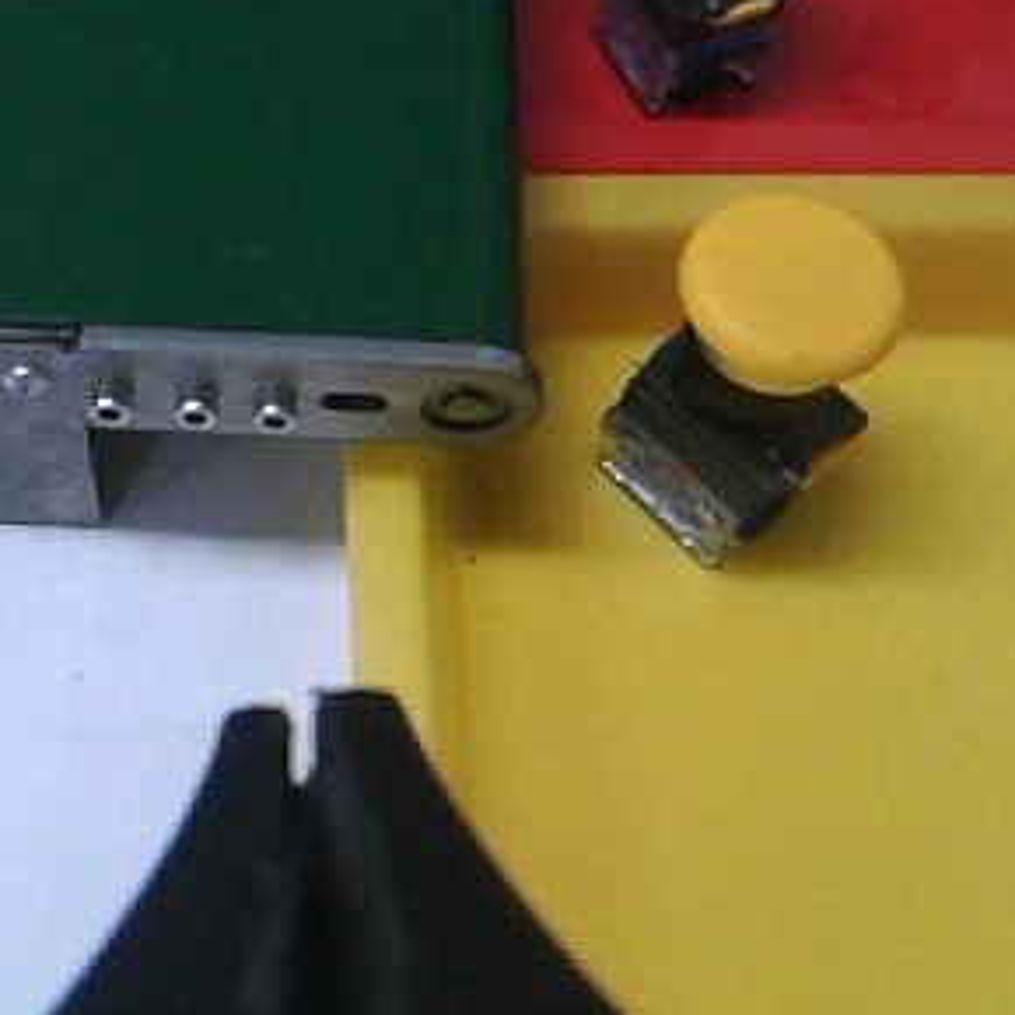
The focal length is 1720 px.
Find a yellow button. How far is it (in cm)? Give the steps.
Pixel: (792, 292)
Opposite edges: (692, 323), (895, 255)
Apparent span = √((895 - 692)² + (323 - 255)²) = 214 px
Real span ≈ 3.7 cm
Distance = focal length × real span / apparent span = 1720 × 3.7 / 214 = 29.7 cm
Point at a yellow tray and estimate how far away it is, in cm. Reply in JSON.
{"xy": [981, 824], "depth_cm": 31.9}
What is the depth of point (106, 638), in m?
0.34
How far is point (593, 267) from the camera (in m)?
0.36
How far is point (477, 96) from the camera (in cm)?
31.8
